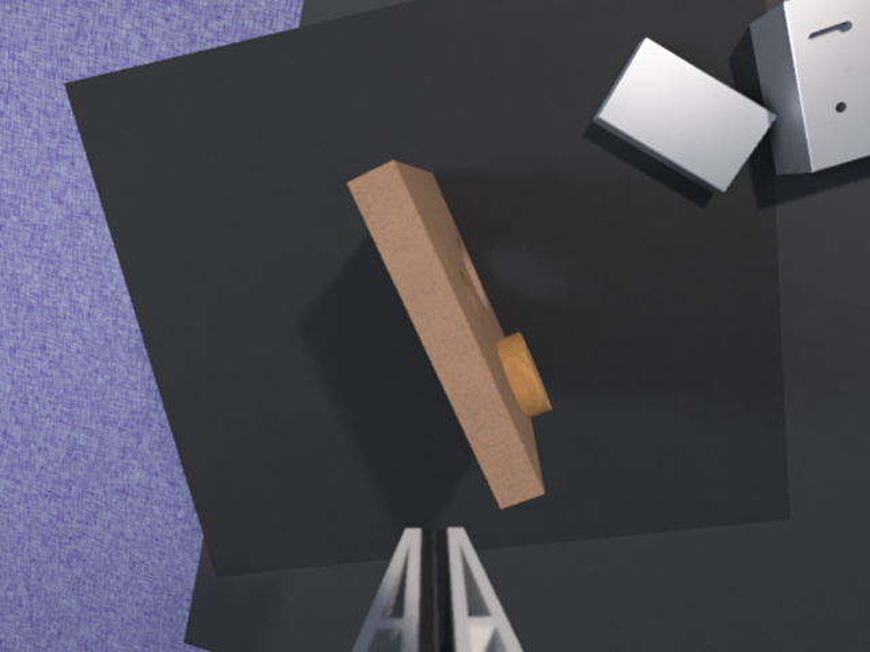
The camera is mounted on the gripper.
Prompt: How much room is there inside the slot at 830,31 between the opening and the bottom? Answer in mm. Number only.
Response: 6

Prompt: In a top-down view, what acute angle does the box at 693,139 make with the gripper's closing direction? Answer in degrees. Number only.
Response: 30

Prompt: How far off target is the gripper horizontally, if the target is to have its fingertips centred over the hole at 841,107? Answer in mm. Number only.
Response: 229

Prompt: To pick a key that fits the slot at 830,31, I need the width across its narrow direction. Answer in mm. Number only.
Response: 5

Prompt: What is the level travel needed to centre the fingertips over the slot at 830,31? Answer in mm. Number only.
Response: 241

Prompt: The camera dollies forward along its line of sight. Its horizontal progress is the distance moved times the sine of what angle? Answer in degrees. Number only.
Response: 15

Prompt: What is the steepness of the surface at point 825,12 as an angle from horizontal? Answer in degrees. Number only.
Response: 0

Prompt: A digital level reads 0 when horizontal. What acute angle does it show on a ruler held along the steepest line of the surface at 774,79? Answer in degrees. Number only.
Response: 90

